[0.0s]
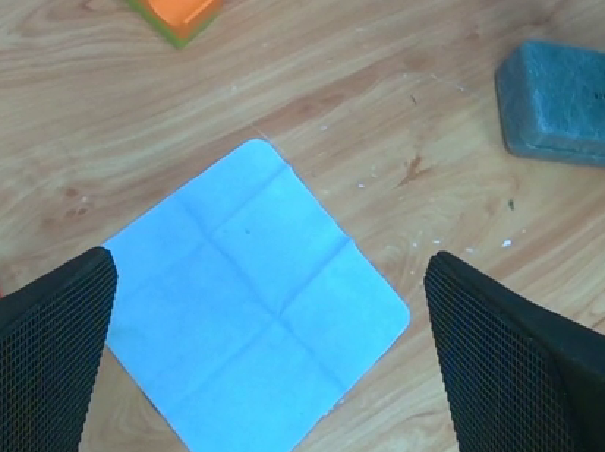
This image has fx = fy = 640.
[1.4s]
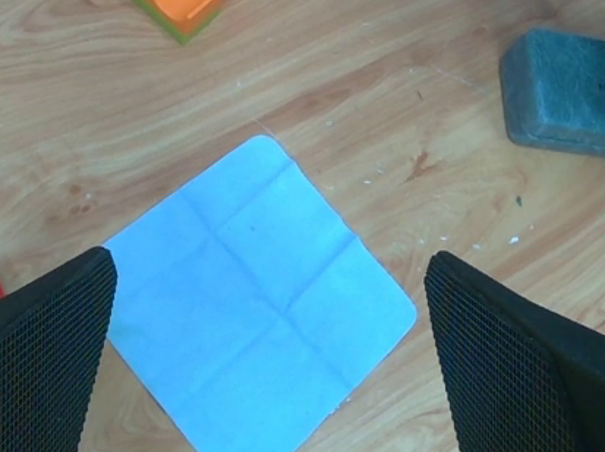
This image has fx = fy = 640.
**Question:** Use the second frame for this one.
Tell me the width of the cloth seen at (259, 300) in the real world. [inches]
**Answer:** I'd put it at 5.3 inches.

